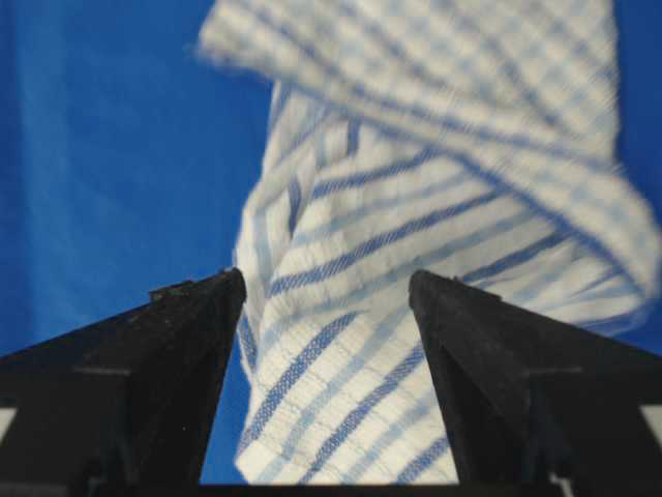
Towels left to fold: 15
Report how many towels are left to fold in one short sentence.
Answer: There are 15 towels left to fold.
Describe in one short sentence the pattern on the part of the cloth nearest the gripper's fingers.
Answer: It has light and dark blue stripes on a white background.
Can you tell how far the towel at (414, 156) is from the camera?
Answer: Approx. 0.264 m.
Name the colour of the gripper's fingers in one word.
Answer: Black
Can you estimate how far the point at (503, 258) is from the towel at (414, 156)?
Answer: Approx. 0.052 m.
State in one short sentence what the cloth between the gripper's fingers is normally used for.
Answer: It is normally used for drying or wiping things.
